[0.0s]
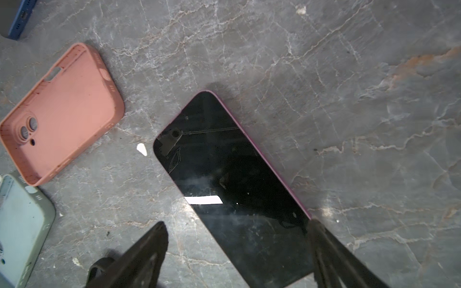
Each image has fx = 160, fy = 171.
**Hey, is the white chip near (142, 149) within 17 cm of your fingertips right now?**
yep

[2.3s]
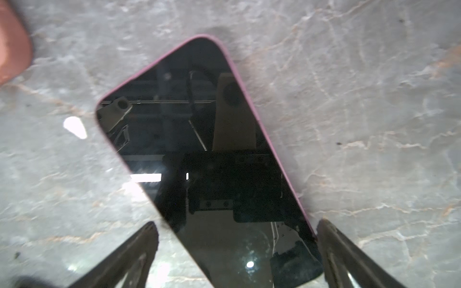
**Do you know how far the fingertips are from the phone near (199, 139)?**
5.3 cm, roughly.

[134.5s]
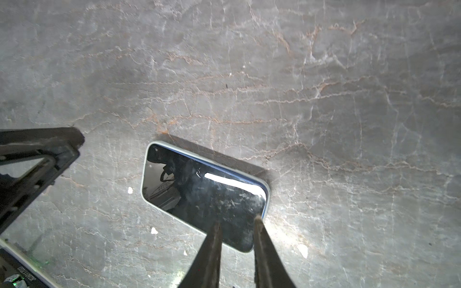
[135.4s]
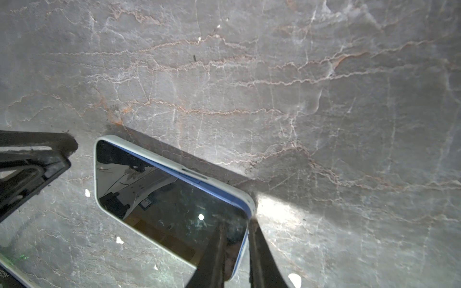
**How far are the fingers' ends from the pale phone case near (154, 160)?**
I'd put it at 8.1 cm.

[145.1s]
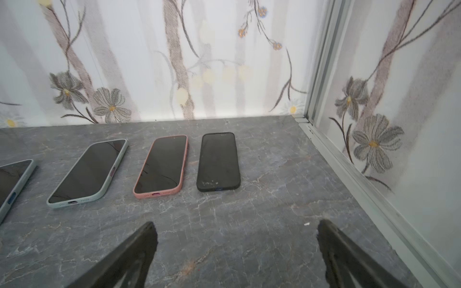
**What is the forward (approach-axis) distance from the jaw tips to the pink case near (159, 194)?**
Approx. 13.0 cm.

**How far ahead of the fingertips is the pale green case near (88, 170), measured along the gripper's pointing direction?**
Close to 17.6 cm.

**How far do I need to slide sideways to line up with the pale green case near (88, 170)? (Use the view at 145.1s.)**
It comes to 26.3 cm to the left.

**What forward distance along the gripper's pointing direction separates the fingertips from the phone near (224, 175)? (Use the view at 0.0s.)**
3.7 cm in the pointing direction.

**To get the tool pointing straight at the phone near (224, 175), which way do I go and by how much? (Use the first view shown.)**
The offset is 0.8 cm to the left and 0.8 cm up.

